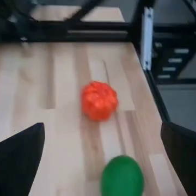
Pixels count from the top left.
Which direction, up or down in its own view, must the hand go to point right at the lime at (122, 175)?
down

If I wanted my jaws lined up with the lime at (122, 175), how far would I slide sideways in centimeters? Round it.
4 to the right

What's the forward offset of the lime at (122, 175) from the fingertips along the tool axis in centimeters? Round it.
11

